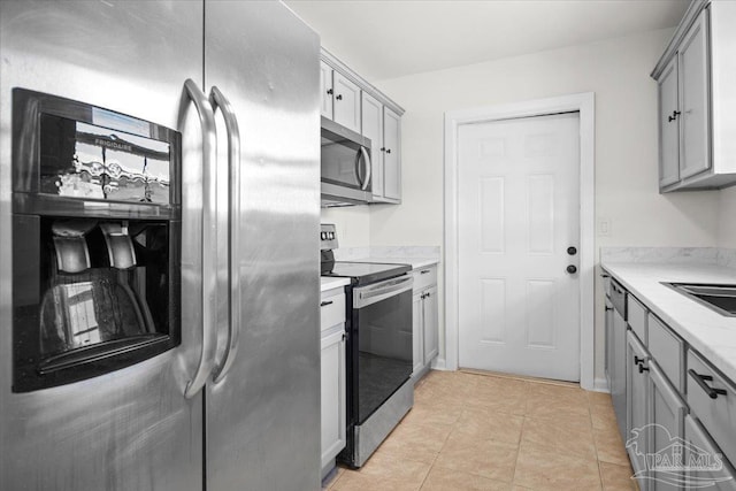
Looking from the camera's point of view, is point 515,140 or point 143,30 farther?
point 515,140

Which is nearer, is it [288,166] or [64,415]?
[64,415]

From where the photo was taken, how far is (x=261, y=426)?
1.11 metres

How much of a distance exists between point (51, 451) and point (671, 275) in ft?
8.00

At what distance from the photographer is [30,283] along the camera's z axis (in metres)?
0.63

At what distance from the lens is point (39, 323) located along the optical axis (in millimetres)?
646

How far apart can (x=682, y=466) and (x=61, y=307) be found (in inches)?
58.0

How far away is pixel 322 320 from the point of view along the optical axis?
1.76 metres

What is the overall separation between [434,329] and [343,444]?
5.27 ft

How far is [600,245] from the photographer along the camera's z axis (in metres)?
2.96

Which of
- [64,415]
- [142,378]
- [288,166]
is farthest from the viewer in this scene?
[288,166]

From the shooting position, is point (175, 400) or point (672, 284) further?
point (672, 284)

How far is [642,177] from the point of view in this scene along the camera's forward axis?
2.87m

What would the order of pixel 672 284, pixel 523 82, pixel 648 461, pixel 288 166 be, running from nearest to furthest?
pixel 288 166, pixel 648 461, pixel 672 284, pixel 523 82

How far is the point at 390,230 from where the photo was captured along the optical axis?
3660 millimetres

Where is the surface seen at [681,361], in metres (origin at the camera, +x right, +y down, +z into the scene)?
(0.84, 0.31, 1.11)

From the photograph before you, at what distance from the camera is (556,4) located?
2.48 metres

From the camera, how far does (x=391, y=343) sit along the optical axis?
2338 millimetres

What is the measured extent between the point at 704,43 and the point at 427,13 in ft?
4.73

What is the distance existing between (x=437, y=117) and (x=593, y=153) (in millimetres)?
1225

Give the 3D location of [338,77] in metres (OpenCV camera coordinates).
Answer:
(-0.18, -1.03, 2.54)

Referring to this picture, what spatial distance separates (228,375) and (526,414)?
219 cm

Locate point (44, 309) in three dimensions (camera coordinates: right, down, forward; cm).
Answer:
(-51, 10, 65)
